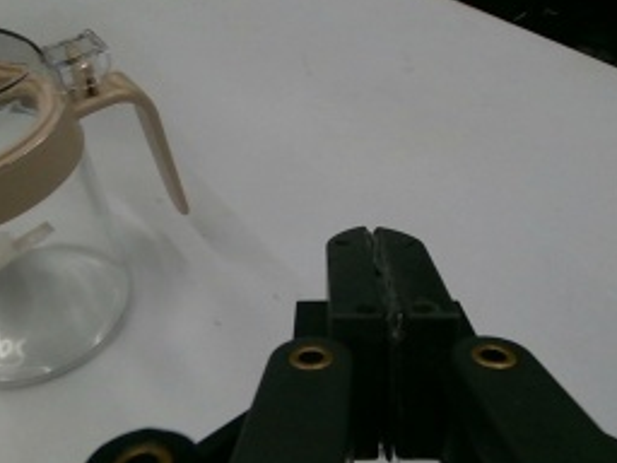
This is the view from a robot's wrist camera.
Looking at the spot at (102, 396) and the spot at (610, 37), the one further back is the spot at (610, 37).
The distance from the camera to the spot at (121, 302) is 22 centimetres.
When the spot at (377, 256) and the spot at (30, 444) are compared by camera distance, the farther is the spot at (30, 444).
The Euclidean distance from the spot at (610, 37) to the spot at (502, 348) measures 206 centimetres.
